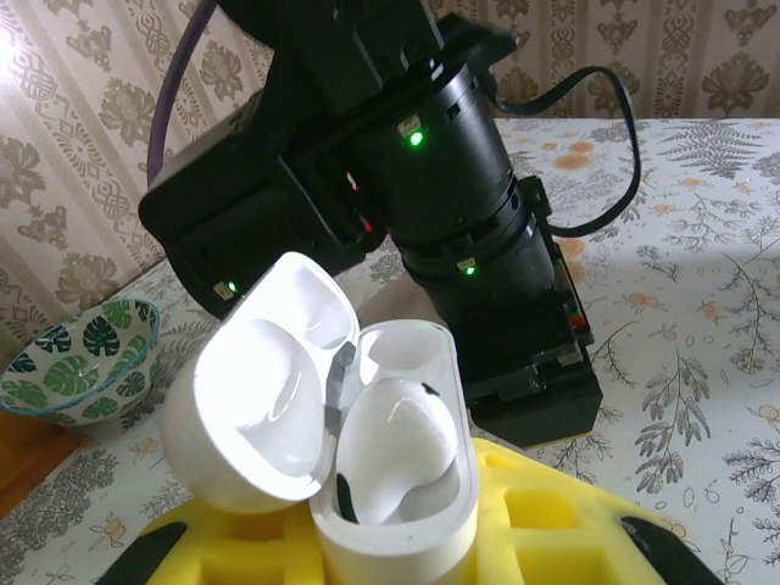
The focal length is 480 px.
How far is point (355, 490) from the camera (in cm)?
5.7
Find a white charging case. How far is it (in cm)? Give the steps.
Location: (256, 411)
Endpoints: (208, 341), (476, 511)
Size in pixels = sqrt((476 - 208)^2 + (511 - 341)^2) = 317 px
Real size ≈ 3.7 cm
Depth = focal length * real size / size in pixels = 480 * 3.7 / 317 = 5.6 cm
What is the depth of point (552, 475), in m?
0.072
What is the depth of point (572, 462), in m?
0.271
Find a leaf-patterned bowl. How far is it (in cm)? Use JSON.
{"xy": [88, 371], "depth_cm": 40.5}
